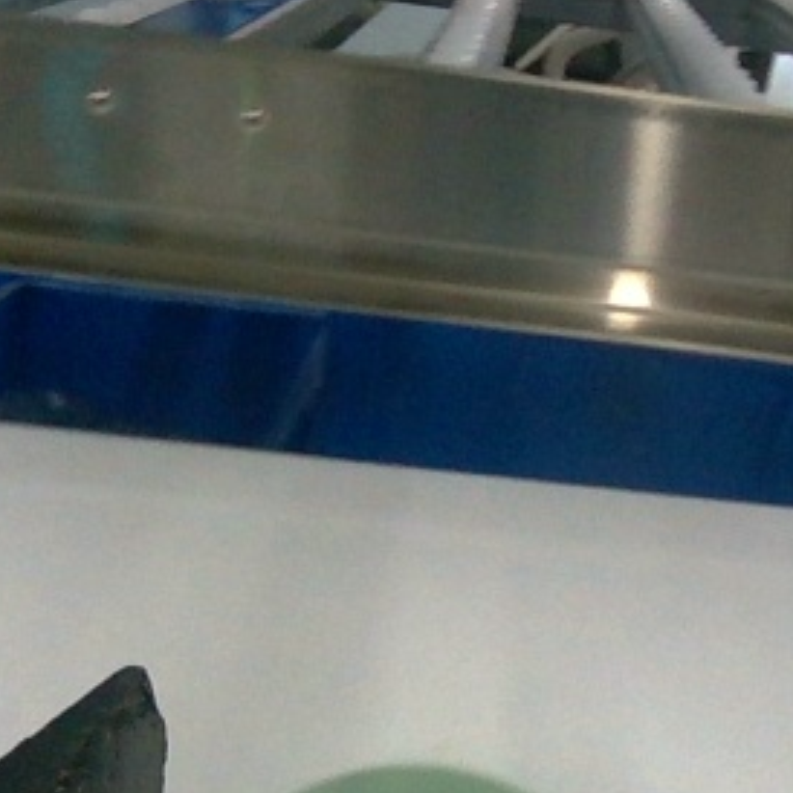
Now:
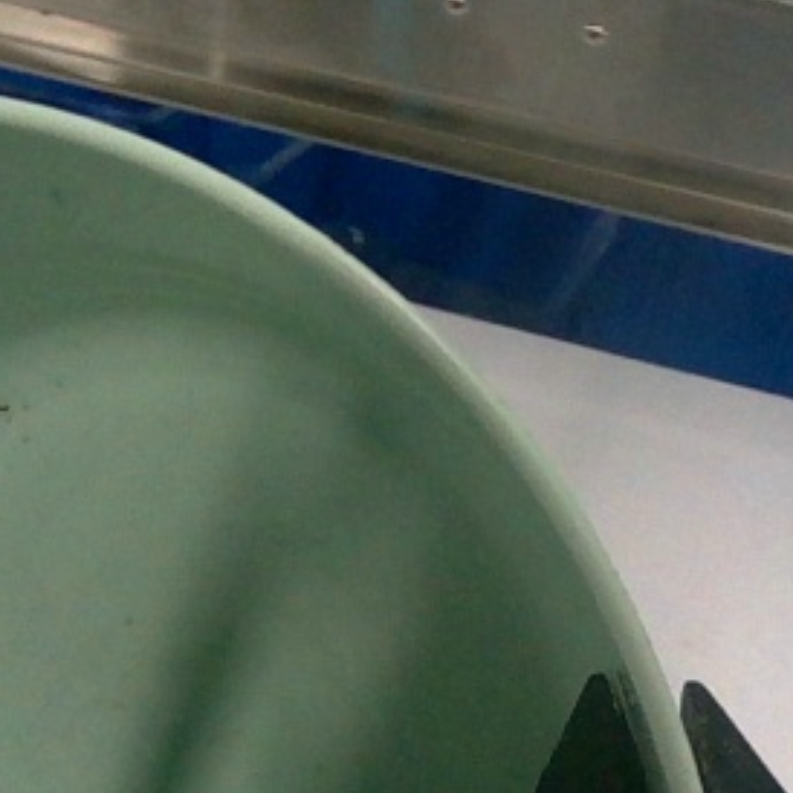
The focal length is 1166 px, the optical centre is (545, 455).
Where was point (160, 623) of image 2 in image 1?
out of view
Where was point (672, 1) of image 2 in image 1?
[347, 80]
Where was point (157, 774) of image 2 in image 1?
out of view
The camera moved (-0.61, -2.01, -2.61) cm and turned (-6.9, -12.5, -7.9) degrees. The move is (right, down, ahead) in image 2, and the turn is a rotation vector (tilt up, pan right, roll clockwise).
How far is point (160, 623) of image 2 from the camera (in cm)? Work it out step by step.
Same point in image 1: out of view, so can't triangulate
Depth by eye ≈ 12.3 cm
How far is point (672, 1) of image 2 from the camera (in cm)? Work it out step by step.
Same point in image 1: (347, 80)
Lens distortion: small
Corrected for the turn = (347, 80) rotated by (6.9, 12.5, 7.9) degrees = (665, -85)
Shift in y = -85 - 1 = -86 px
Pixels from centre = -85 - 455 = -540 px
Depth = (focal length · move down - pixels from centre · move ahead) / shift = (1166 · (-2.01) - (-540) · (-2.61)) / (-86) = (-2343.66 - 1409.4) / (-86) = -3753.06 / (-86) = 43.6 cm
